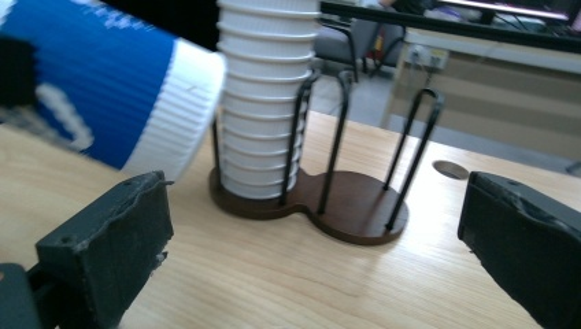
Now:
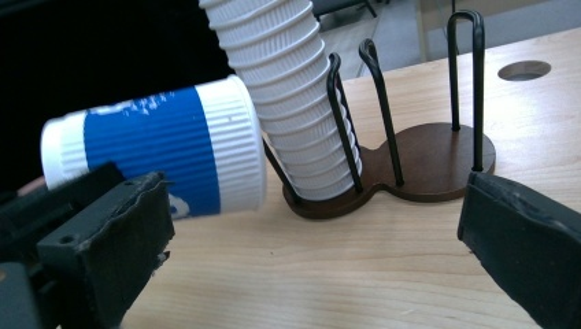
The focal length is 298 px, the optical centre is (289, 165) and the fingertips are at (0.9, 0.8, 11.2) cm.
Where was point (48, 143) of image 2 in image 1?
out of view
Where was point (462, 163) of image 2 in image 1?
[379, 217]
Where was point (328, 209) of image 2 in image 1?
[245, 207]
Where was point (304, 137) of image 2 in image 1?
[255, 128]
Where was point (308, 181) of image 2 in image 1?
[239, 173]
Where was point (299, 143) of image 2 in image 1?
[248, 130]
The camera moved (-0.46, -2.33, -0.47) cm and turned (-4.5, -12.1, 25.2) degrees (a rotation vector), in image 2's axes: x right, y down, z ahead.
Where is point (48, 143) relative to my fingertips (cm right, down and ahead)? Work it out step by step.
In image 1: out of view, so can't triangulate
Estimated depth ≈ 12.9 cm
Right of the camera = (x - centre x) · depth / focal length = (48 - 289) · 12.9 / 298 = -10.4 cm
Down from the camera = (y - centre y) · depth / focal length = (143 - 165) · 12.9 / 298 = -1.0 cm
Offset = (right, down, depth) - fingertips = (-10.4, -1.0, 12.9) - (0.9, 0.8, 11.2) = (-11.3, -1.8, 1.7) cm
If I closed now, would that point be between the fingertips? no
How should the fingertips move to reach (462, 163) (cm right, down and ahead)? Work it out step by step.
In image 1: (379, 217)
Lens distortion: small
Corrected for the turn = (379, 217) rotated by (4.5, 12.1, -25.2) degrees = (461, 136)
Disparity in y = 136 - 163 = -27 px
Pixels from centre = 136 - 165 = -29 px
Depth = (focal length · move down - pixels from centre · move ahead) / disparity = (298 · (-2.33) - (-29) · (-0.47)) / (-27) = (-694.34 - 13.63) / (-27) = -707.97 / (-27) = 26.2 cm
Right of the camera ≈ 15.4 cm
Down from the camera ≈ -0.1 cm
Offset = (right, down, depth) - fingertips = (15.4, -0.1, 26.2) - (0.9, 0.8, 11.2) = (14.5, -0.9, 15.0) cm
If I closed now, would that point be between the fingertips? no
